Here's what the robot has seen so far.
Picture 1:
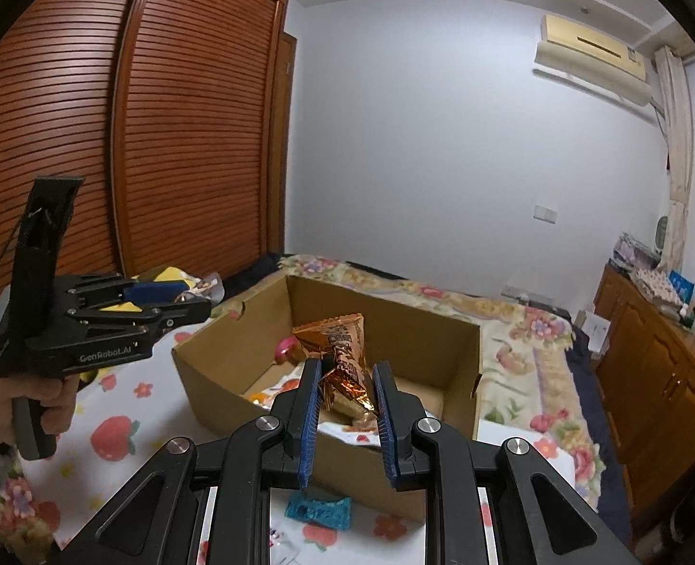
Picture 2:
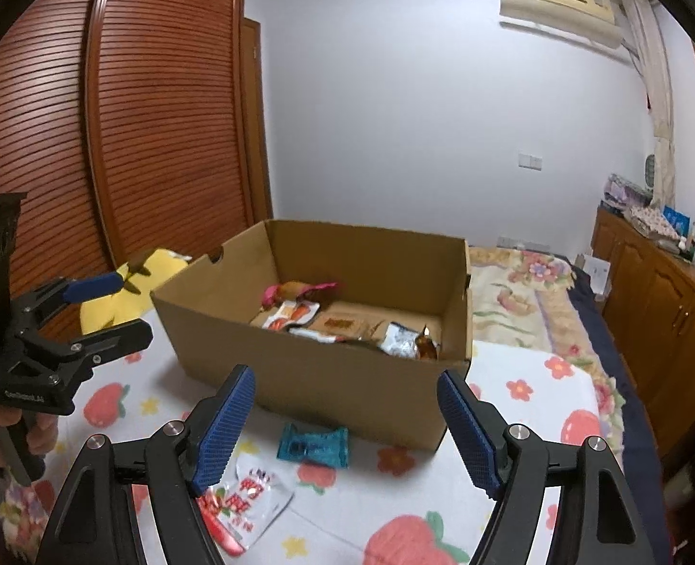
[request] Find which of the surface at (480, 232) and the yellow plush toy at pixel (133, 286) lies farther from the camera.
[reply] The surface at (480, 232).
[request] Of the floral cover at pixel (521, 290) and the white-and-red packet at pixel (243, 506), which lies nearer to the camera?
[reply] The white-and-red packet.
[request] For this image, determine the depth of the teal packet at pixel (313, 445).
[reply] Around 227 millimetres.
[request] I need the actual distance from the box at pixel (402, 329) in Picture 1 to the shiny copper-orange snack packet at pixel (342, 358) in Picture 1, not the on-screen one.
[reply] Around 306 millimetres.
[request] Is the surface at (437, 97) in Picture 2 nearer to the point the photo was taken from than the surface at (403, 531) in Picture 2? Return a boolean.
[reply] False
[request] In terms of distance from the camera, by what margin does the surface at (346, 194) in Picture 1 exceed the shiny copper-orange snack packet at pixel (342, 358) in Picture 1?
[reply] Around 2014 millimetres.
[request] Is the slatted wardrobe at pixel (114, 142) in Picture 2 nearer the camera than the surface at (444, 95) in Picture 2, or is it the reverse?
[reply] The slatted wardrobe at pixel (114, 142) in Picture 2.
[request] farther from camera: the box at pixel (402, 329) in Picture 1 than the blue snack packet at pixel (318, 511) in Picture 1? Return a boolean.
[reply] True
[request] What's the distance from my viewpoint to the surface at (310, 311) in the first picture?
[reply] Around 462 millimetres.
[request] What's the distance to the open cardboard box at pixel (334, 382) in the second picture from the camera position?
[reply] Around 213 millimetres.
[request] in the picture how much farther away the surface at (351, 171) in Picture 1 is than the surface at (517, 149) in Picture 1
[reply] Around 506 millimetres.
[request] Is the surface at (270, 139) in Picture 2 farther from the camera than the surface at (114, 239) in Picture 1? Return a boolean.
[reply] True
